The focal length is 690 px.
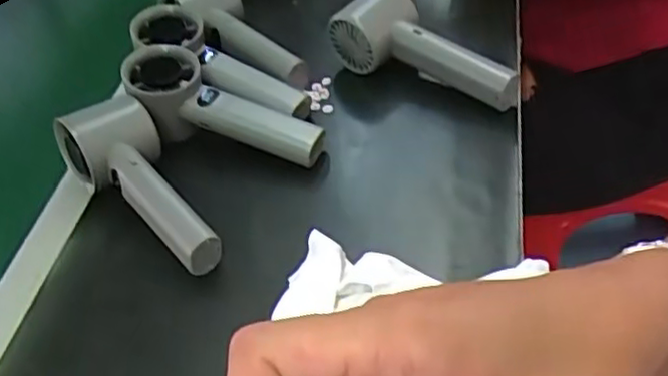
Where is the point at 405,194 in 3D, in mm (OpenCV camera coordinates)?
(51, 4, 492)

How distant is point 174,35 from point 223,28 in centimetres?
4.7

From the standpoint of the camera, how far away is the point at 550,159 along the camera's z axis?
2.666ft

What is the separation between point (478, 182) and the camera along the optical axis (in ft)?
1.564

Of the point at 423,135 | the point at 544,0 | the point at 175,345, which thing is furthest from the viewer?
the point at 544,0

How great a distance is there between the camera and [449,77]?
532 mm

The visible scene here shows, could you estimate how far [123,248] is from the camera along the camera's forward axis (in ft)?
1.522

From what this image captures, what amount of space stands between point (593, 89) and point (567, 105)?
3.2 cm

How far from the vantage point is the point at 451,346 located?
17.2 cm

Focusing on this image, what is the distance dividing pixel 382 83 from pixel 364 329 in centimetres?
40.4

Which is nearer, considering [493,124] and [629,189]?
[493,124]

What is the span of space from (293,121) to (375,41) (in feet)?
0.328

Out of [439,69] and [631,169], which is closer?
[439,69]

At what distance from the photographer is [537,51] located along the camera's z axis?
0.719 meters

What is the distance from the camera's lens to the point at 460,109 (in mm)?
525

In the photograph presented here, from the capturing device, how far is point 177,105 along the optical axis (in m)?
0.504

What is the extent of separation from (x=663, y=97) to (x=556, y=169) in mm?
140

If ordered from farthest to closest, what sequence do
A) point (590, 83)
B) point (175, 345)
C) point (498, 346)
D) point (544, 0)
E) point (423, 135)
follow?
point (590, 83)
point (544, 0)
point (423, 135)
point (175, 345)
point (498, 346)

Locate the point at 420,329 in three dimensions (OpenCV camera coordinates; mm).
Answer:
(22, 35, 172)

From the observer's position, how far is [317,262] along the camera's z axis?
1.379 ft

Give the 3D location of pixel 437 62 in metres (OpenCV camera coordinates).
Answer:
(0.079, -0.096, 0.528)

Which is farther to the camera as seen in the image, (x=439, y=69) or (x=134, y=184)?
(x=439, y=69)

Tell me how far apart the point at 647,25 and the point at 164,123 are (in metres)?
0.485
